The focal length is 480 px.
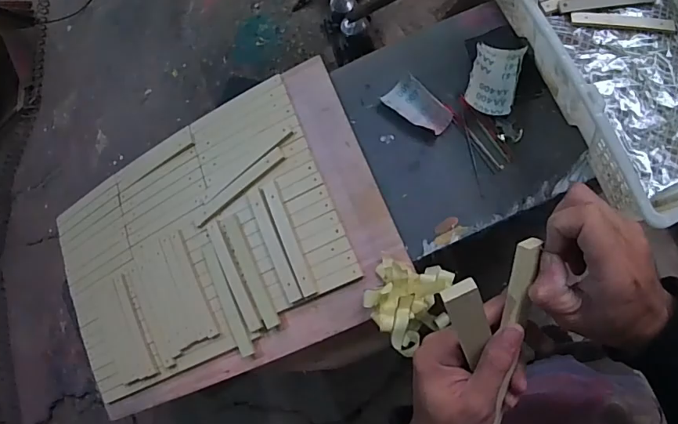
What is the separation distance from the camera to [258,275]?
694 mm

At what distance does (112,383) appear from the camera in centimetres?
75.0

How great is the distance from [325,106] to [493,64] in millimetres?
261

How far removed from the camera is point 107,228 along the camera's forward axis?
81.3 cm

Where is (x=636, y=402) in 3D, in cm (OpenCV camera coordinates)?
(30.3, 20.4, 40.4)

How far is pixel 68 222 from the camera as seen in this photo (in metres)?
0.853

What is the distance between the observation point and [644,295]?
0.236 metres

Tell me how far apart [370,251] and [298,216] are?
0.118 metres

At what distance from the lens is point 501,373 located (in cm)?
27.0

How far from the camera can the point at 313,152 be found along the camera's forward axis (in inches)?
28.04

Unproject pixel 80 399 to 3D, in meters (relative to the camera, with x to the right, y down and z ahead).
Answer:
(-1.235, 0.859, 1.891)

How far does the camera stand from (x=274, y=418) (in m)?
1.584

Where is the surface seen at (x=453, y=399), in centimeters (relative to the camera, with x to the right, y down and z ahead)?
(6.9, 11.8, 27.9)

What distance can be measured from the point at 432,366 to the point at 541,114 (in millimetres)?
473

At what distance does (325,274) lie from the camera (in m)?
0.667
